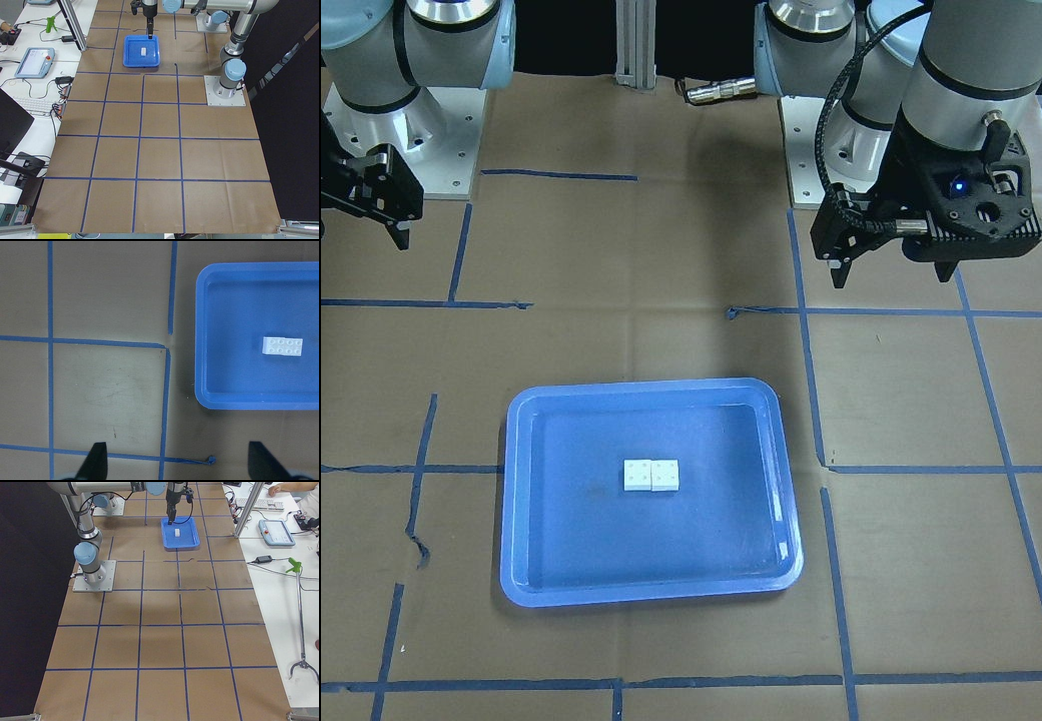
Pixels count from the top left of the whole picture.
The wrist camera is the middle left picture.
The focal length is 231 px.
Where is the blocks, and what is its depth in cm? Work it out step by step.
Pixel: (283, 346)
Edges: (263, 345), (301, 347)
Size in pixels = √((301 − 263)² + (347 − 345)²) = 38 px
Physical size ≈ 6.8 cm
Depth = focal length × physical size ÷ size in pixels = 231 × 6.8 ÷ 38 = 41.3 cm
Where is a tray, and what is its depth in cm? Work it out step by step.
Pixel: (249, 402)
Edges: (256, 262), (256, 409)
Size in pixels = 409 − 262 = 147 px
Physical size ≈ 26.7 cm
Depth = focal length × physical size ÷ size in pixels = 231 × 26.7 ÷ 147 = 42.0 cm
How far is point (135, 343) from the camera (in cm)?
46.3
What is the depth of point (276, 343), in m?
0.427
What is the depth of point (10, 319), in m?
0.470
